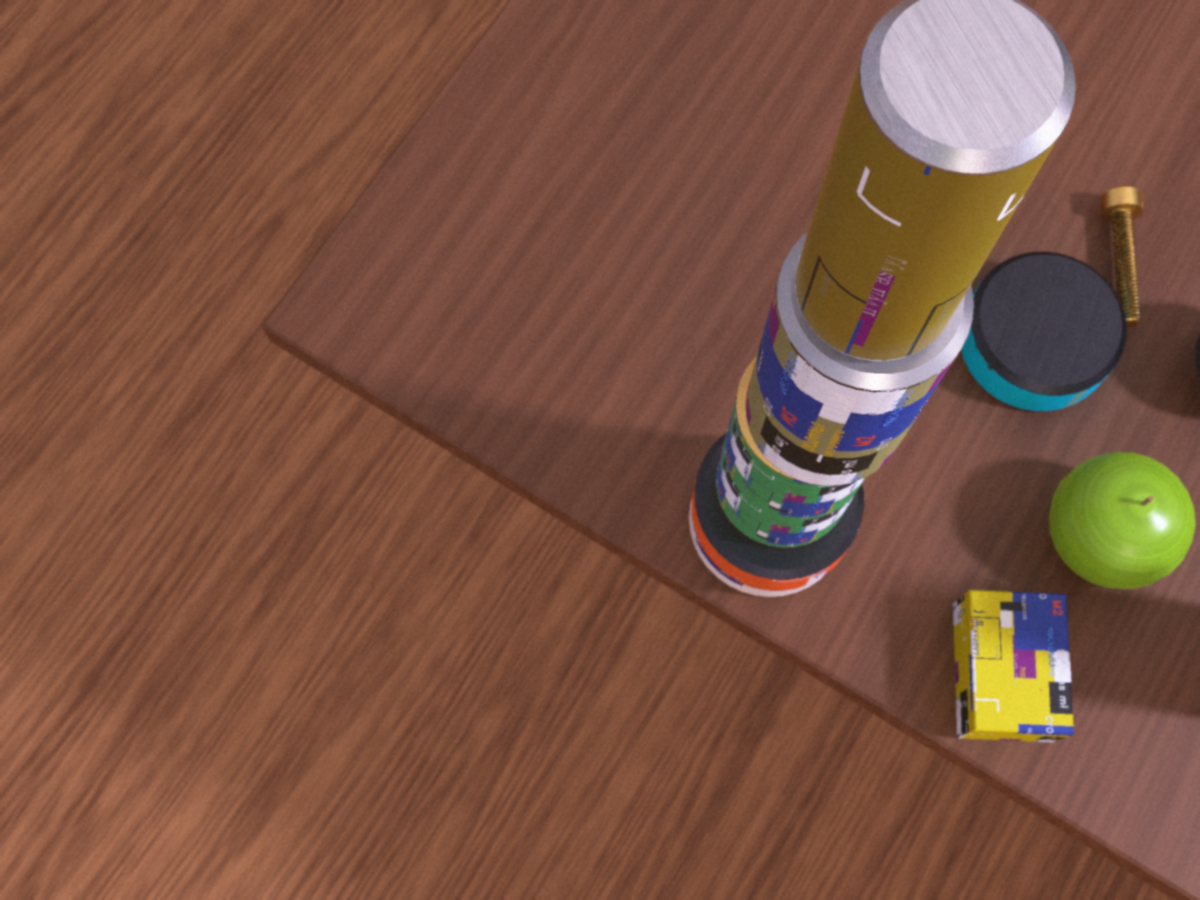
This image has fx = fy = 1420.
Operator: Judging from the image, how far is the bolt at 1122,217 from the box at 1012,666?
Robot: roughly 27.6 centimetres
Operator: For the bolt at 1122,217 and the spot at pixel 877,208, which is farther from the camera?
Robot: the bolt at 1122,217
Operator: Could you estimate how far the box at 1012,666 is from the camera?
Robot: roughly 71.5 centimetres
Operator: If you measured from the camera, would the spot at pixel 761,553 or the spot at pixel 493,153 be closer?
Robot: the spot at pixel 761,553
Operator: How far is the spot at pixel 554,775 from where the picture was taken?
Robot: roughly 140.6 centimetres
Operator: Work out how far the can at 1044,331 is from the camera's viewpoint.
Robot: roughly 77.2 centimetres
